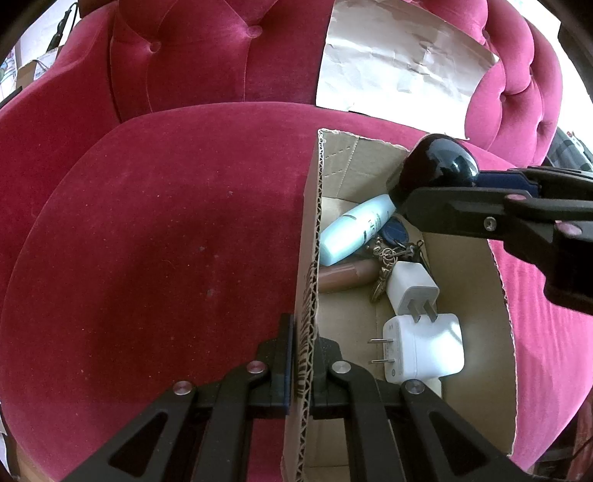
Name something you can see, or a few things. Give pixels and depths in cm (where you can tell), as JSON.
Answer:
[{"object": "sofa seat", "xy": [166, 244], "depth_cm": 16.9}, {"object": "open cardboard box", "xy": [504, 324]}, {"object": "brown tube", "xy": [346, 276], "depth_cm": 14.7}, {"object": "pale blue bottle", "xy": [356, 228], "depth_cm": 15.3}]

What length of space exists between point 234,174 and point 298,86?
234 millimetres

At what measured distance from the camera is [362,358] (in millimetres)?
130

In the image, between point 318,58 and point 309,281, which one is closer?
point 309,281

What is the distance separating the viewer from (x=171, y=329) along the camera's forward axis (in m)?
0.13

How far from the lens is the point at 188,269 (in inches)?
6.23

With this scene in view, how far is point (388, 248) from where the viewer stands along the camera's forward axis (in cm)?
15.5

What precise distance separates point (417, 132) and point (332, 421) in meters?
0.41

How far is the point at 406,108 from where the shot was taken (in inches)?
13.31

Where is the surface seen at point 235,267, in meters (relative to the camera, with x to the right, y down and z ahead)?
(-0.043, 0.018, 0.163)

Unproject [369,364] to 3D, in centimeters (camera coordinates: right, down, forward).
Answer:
(4.6, 7.6, 12.8)

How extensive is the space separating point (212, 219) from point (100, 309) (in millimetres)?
120

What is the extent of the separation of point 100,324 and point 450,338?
0.24 metres

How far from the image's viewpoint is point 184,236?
0.17m

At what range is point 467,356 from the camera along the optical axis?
11.1 centimetres

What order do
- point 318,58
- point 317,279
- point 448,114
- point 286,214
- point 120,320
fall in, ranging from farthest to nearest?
point 448,114 → point 318,58 → point 286,214 → point 120,320 → point 317,279

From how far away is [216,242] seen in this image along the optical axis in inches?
6.84

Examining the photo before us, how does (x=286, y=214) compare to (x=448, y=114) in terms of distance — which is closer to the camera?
(x=286, y=214)
